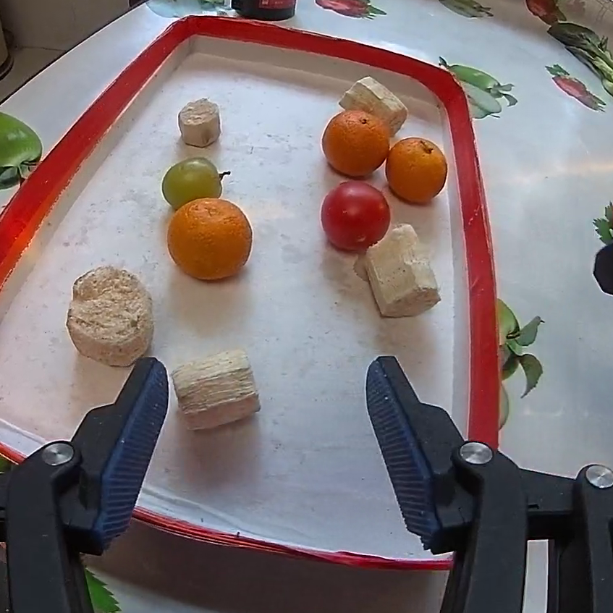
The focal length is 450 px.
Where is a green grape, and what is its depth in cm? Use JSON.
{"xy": [189, 181], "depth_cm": 20.0}
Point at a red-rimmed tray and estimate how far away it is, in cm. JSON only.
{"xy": [477, 239], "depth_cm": 19.7}
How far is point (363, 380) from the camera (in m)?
0.170
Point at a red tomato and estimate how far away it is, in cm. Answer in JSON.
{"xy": [356, 213], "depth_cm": 19.2}
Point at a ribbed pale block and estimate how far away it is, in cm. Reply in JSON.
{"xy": [213, 389], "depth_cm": 14.0}
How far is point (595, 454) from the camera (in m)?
0.152
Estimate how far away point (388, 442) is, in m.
0.095
